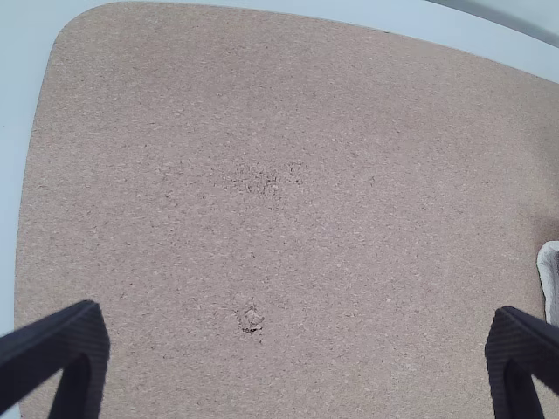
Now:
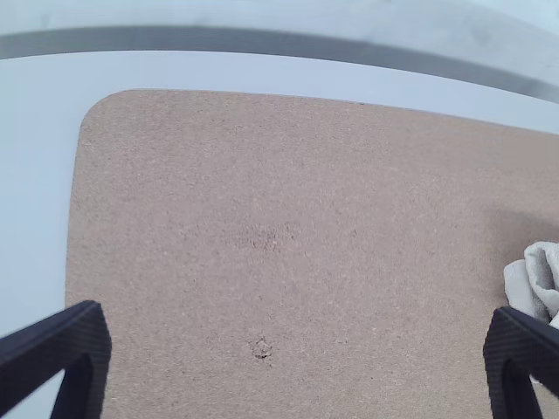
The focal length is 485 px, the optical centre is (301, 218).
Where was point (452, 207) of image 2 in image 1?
[484, 160]
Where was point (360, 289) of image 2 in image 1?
[375, 250]
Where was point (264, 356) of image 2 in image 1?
[253, 330]
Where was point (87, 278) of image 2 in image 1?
[44, 224]
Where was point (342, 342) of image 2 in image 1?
[350, 316]
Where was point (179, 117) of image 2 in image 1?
[169, 33]
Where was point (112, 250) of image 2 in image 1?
[75, 191]
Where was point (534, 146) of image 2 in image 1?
out of view
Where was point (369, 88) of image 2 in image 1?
[394, 17]
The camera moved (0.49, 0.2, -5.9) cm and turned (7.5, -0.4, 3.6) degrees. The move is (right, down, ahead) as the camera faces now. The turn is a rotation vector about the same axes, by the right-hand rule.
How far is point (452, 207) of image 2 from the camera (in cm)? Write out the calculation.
Match in image 1: (484, 160)
Lens distortion: too large to triangulate
Estimated depth ≈ 36.3 cm
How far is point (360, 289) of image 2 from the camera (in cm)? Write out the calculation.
Match in image 1: (375, 250)
Lens distortion: small
With the camera's turn undone = (375, 250) rotated by (-7.5, 0.4, -3.6) degrees = (384, 310)
Parallax in x = 384 − 360 = 24 px
Pixels from centre = 384 − 301 = 83 px
Depth = (focal length × move right − pixels from centre × move ahead) / parallax = (485 × 0.49 − 83 × (-5.9)) / 24 = (237.65 − (-489.7)) / 24 = 727.35 / 24 = 30.3 cm
